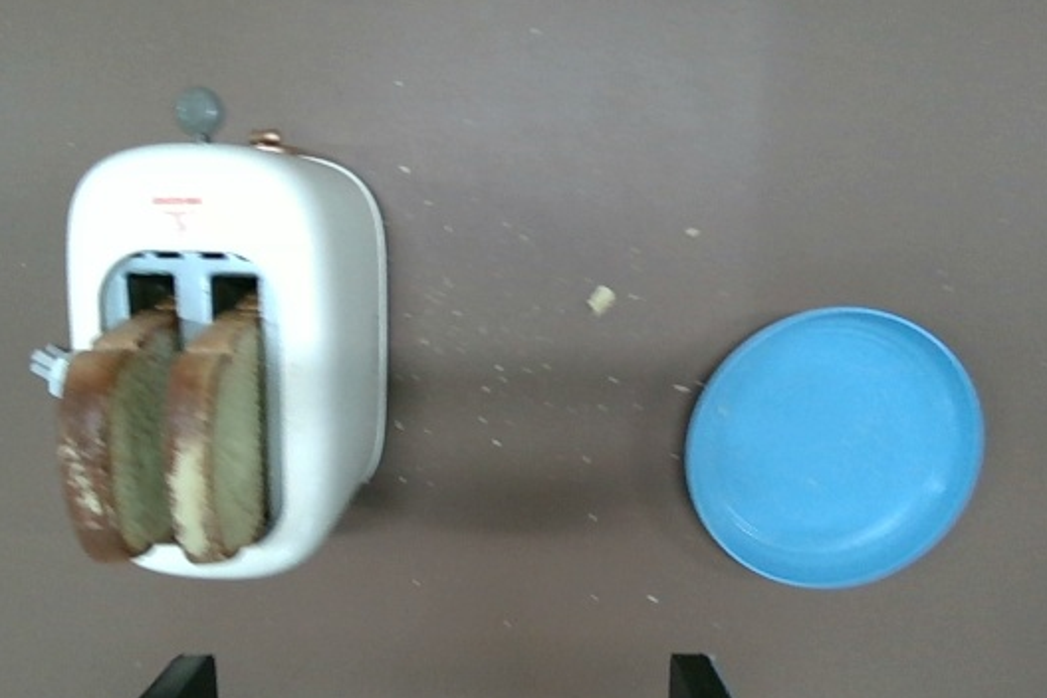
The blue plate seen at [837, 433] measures 20 centimetres across.
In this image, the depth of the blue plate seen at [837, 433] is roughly 53 centimetres.
